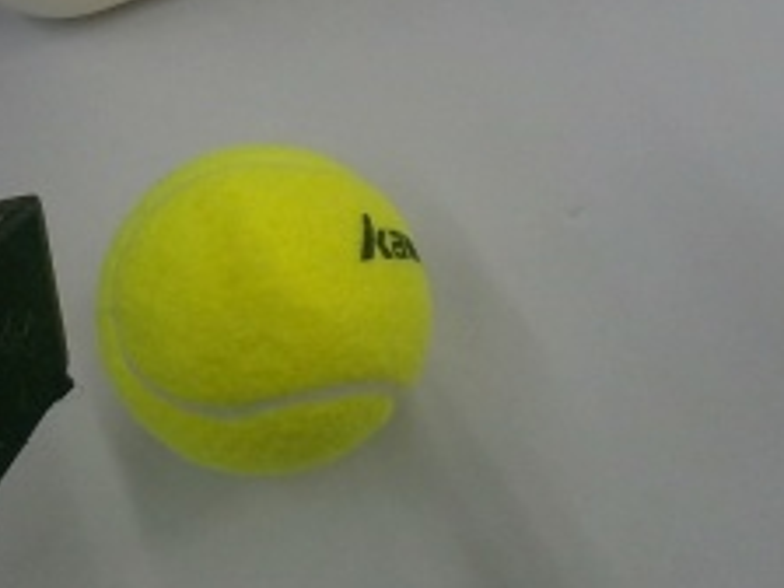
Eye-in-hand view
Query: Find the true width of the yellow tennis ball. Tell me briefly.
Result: The breadth of the yellow tennis ball is about 61 mm.
